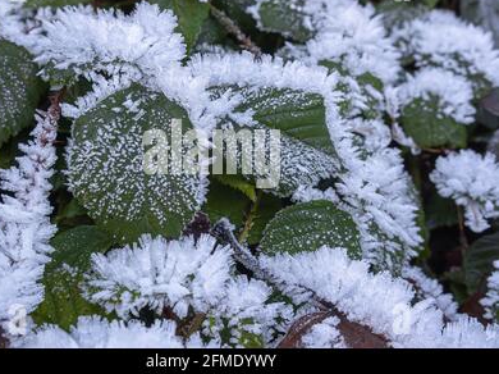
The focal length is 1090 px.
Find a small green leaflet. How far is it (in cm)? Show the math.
Position in the image: (124, 170)
Endpoints: (108, 97), (152, 233)
Apparent span = √((152 − 108)² + (233 − 97)²) = 143 px
True span ≈ 5.2 cm
Depth = focal length × true span ÷ apparent span = 1090 × 5.2 ÷ 143 = 39.6 cm
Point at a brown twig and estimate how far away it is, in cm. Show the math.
Position in the image: (236, 31)
Endpoints: (211, 7), (260, 55)
Apparent span = √((260 − 211)² + (55 − 7)²) = 69 px
True span ≈ 3.1 cm
Depth = focal length × true span ÷ apparent span = 1090 × 3.1 ÷ 69 = 49.0 cm
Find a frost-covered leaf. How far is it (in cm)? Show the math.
Position in the image: (104, 336)
Endpoints: (13, 343), (178, 336)
Apparent span = √((178 − 13)² + (343 − 336)²) = 165 px
True span ≈ 5.5 cm
Depth = focal length × true span ÷ apparent span = 1090 × 5.5 ÷ 165 = 36.3 cm
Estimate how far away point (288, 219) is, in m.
0.421
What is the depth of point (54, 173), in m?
0.425
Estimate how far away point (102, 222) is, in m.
0.393
